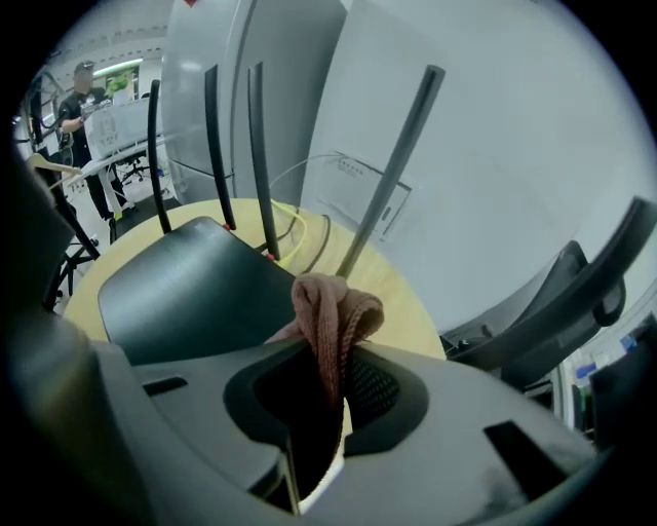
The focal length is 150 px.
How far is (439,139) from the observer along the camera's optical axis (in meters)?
0.283

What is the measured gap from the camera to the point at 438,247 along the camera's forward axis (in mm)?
432

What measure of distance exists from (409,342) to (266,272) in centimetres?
21.9

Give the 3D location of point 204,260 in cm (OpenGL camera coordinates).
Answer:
(-13.5, 0.0, -14.0)

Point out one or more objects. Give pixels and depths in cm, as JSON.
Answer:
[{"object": "brownish-pink cloth", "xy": [330, 313], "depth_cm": 8.7}]

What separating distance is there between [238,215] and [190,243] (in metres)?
0.140

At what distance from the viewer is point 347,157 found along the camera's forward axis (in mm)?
450

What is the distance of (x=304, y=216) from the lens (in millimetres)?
300

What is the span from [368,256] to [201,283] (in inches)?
9.94

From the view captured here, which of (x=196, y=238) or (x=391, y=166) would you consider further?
(x=196, y=238)

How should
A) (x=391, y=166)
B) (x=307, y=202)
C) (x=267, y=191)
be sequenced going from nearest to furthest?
(x=391, y=166) → (x=267, y=191) → (x=307, y=202)

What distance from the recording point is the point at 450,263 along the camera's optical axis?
0.433m

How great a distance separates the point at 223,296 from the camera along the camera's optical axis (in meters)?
0.126

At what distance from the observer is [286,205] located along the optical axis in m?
0.303

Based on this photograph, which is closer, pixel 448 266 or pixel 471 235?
pixel 471 235

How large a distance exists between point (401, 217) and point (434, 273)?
9.20 inches

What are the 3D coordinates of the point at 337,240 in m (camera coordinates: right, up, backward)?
(0.013, 0.036, -0.283)

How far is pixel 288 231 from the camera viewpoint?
26.0cm
